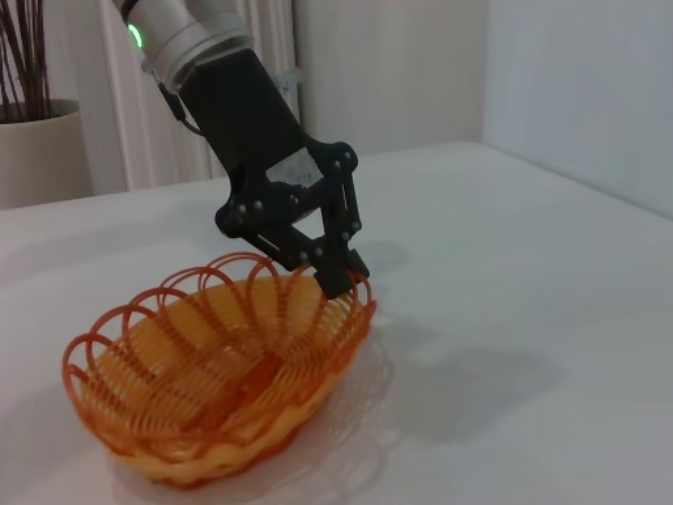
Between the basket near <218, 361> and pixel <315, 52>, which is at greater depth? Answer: pixel <315, 52>
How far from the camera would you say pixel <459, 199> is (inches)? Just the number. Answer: 28.2
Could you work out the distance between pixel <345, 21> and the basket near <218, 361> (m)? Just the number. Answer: 1.462
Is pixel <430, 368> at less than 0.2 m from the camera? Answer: no
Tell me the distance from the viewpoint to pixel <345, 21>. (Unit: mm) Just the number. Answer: 1782
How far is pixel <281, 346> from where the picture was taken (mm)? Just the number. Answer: 448
